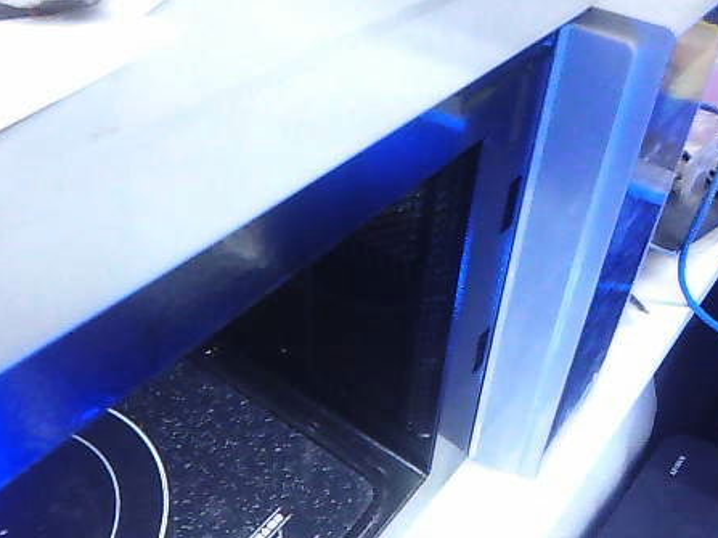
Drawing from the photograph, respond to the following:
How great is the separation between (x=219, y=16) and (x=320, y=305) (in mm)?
148

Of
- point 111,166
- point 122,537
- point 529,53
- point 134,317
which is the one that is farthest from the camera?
point 122,537

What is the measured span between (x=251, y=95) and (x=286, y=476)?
0.219 metres

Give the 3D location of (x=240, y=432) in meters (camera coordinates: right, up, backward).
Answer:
(-0.060, -0.083, -0.366)

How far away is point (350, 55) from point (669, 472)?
0.633m

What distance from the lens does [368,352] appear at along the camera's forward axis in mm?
328

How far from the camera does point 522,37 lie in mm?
221

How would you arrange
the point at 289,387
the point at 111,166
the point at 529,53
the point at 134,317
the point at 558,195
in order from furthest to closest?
the point at 289,387
the point at 558,195
the point at 529,53
the point at 111,166
the point at 134,317

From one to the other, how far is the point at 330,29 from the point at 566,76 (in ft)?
0.285

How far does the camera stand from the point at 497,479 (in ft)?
1.261

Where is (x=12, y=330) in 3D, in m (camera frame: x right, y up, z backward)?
(-0.054, -0.010, -0.114)

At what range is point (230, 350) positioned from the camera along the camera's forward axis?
0.404 meters

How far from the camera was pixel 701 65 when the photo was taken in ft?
0.917

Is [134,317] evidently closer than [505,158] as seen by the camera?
Yes

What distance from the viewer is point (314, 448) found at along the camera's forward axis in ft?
1.178

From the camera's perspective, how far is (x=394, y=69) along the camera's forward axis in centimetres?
19.7

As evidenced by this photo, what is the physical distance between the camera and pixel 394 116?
0.585ft

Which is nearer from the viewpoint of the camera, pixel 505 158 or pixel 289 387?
pixel 505 158

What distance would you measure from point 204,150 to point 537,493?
293mm

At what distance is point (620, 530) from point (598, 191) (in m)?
0.486

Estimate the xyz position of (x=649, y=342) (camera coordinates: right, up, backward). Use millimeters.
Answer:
(197, -50, -491)

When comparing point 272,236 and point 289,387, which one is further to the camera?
point 289,387

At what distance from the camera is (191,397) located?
1.259 ft
